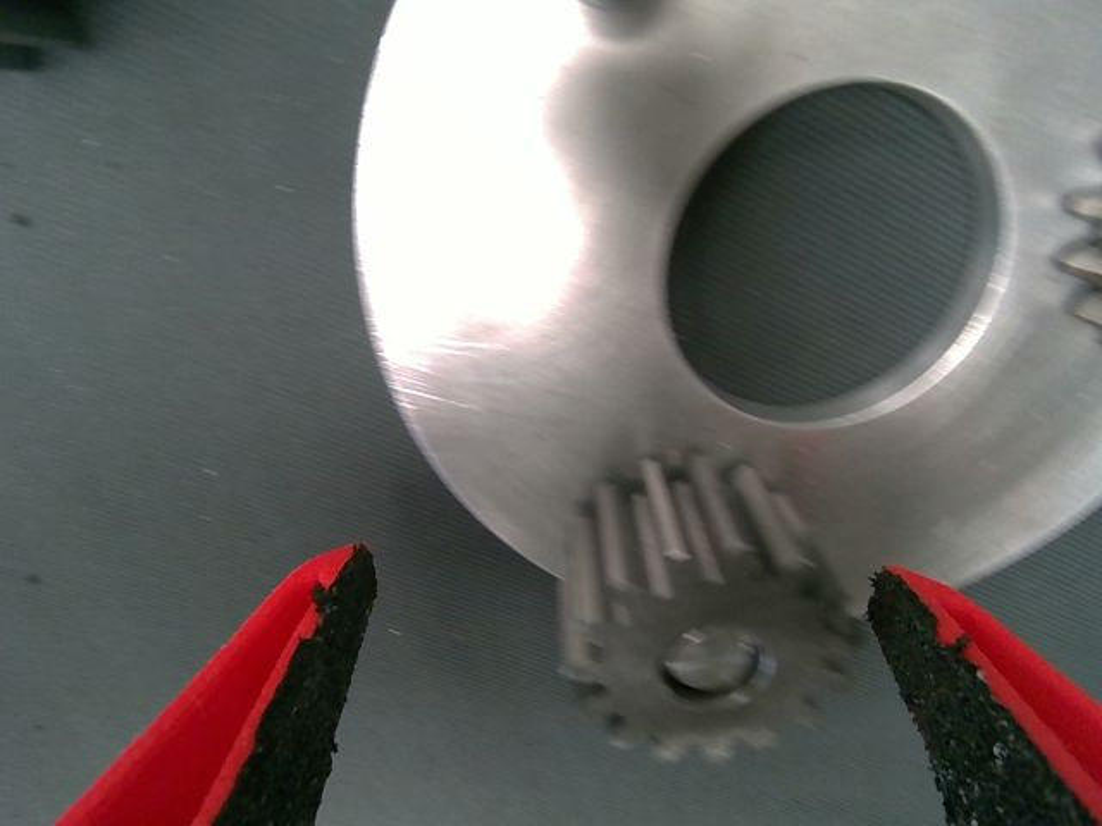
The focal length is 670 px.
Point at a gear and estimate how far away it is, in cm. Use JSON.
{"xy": [706, 635], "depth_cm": 9.3}
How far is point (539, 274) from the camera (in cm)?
9.5
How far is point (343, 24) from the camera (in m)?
0.086
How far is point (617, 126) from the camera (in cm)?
8.7
